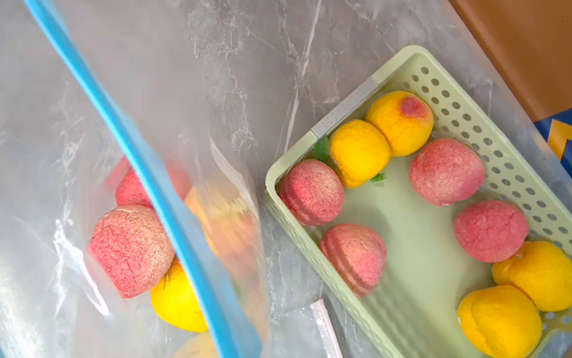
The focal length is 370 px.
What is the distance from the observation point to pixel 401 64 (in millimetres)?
370

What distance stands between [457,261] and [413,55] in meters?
0.213

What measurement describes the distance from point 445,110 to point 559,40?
16.9 centimetres

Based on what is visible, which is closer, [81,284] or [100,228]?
[100,228]

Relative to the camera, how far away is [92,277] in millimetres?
345

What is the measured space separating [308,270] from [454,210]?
0.586ft

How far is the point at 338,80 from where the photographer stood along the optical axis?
444 millimetres

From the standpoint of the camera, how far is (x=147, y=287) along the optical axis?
297 mm

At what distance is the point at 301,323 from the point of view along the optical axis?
386 mm

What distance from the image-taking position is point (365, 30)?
46.5 cm

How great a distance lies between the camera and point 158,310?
0.310 m

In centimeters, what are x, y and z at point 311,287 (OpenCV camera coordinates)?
(2.3, 10.4, 39.5)

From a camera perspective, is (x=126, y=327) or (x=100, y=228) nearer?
(x=100, y=228)

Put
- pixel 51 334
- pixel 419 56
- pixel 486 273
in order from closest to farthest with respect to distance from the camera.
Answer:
pixel 51 334, pixel 419 56, pixel 486 273

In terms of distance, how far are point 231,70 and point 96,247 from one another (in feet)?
0.747

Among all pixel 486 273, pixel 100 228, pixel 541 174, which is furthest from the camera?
pixel 541 174

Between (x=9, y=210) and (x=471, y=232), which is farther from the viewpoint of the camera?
(x=471, y=232)

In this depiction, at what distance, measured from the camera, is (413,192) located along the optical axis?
0.434 meters

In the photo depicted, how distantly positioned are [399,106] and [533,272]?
195 mm

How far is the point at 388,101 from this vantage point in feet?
1.294

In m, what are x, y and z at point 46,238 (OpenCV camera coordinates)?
(-0.234, 0.054, 0.339)

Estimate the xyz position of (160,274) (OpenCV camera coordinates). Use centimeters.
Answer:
(-10.5, 7.3, 29.8)

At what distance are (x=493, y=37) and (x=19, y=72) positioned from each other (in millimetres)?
568
